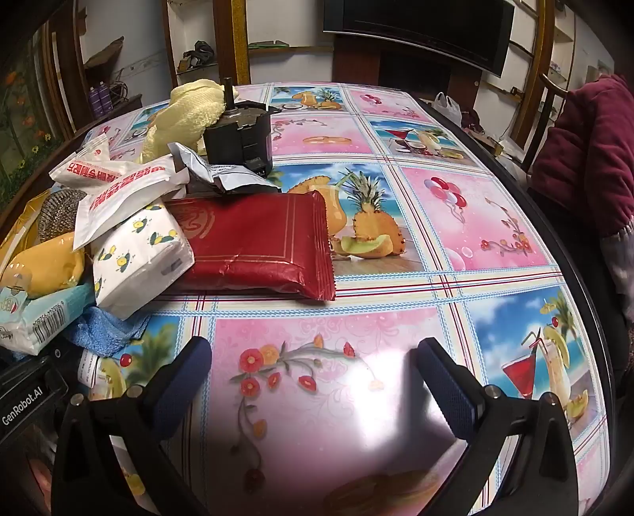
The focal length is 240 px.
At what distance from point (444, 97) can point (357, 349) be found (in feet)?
5.694

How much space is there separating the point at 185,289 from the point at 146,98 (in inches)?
70.41

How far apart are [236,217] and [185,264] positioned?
0.136 feet

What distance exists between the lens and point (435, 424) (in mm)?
88

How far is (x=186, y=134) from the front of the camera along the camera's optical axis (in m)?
0.138

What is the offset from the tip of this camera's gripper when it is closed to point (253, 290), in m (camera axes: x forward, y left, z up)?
(0.003, 0.035, 0.025)

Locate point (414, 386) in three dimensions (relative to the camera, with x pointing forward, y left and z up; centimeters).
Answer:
(10.1, -4.8, -5.6)

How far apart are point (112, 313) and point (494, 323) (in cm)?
21.1

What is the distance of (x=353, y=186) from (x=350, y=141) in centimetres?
9.3

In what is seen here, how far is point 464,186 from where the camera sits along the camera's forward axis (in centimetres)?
20.3

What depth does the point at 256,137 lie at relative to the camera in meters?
0.163

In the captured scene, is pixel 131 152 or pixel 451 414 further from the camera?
pixel 131 152

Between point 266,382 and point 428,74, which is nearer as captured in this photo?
point 266,382

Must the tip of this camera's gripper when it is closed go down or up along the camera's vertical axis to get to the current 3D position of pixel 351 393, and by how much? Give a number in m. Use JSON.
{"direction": "down", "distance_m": 0.020}

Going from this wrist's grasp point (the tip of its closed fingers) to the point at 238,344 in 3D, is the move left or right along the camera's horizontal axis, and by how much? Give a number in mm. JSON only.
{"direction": "left", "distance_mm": 39}

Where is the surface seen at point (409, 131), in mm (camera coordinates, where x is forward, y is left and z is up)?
(279, -131, 190)

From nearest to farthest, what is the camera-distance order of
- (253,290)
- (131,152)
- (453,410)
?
(453,410)
(253,290)
(131,152)

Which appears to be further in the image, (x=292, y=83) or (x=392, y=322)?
(x=292, y=83)

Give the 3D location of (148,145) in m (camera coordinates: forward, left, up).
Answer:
(0.156, 0.144, 0.107)

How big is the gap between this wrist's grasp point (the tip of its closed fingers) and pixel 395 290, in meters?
0.052

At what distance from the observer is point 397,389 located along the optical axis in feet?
0.329

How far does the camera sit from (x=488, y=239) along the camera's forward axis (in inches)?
6.26

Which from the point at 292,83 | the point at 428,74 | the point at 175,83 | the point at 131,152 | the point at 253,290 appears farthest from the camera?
the point at 428,74

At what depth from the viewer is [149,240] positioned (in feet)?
0.306

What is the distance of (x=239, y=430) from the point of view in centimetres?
8.9

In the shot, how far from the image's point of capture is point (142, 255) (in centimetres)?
9.0
